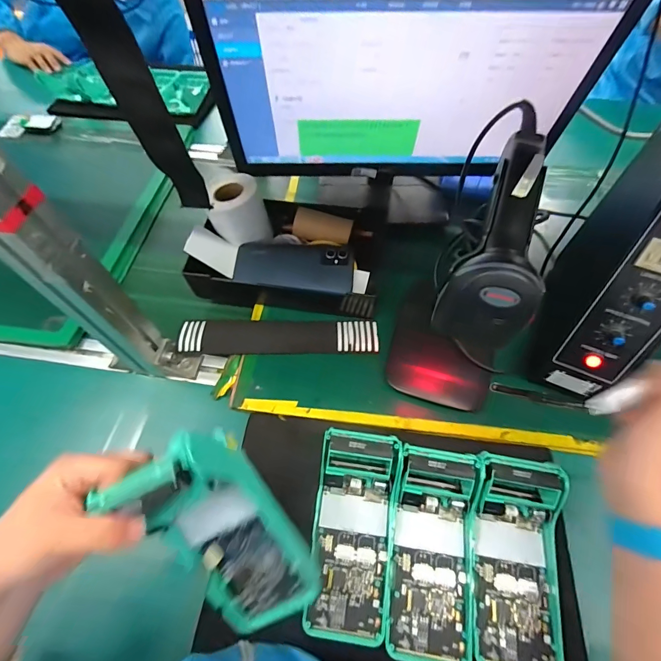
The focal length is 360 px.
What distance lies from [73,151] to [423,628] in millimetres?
970

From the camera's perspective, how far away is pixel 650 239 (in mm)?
295

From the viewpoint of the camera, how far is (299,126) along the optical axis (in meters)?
0.461

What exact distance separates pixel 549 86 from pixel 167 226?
0.575m

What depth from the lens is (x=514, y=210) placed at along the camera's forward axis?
0.267 metres

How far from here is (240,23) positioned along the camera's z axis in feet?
1.178

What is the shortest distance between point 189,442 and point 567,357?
1.198 ft

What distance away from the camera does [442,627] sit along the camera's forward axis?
31.2cm

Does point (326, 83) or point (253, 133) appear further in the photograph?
point (253, 133)

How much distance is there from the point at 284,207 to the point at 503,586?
0.516m

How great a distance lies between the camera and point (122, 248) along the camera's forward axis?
0.553m

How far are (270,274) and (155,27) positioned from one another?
1107 millimetres

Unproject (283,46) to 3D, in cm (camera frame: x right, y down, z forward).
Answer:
(-5.0, -29.8, 37.4)

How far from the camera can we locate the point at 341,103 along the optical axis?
441 millimetres

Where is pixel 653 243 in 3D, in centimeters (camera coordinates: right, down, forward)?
(26.7, -7.2, 29.4)

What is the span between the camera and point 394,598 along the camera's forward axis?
1.061 feet

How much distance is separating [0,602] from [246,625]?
0.537ft

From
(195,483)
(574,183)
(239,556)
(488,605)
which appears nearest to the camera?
(195,483)

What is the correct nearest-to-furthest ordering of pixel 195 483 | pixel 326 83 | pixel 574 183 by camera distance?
pixel 195 483, pixel 326 83, pixel 574 183

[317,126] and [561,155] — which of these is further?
[561,155]

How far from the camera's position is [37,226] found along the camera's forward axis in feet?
0.850

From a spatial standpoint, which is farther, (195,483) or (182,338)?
(182,338)

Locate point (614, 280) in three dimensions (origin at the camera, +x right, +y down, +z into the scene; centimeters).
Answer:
(25.6, -4.5, 32.0)
